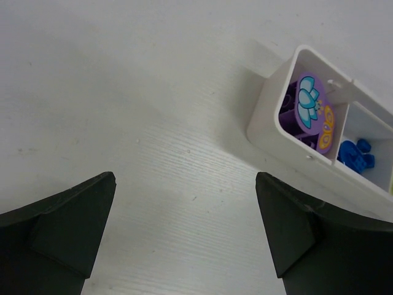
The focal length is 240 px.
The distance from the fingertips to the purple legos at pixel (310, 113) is 14 cm.
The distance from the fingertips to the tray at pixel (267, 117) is 10 cm.
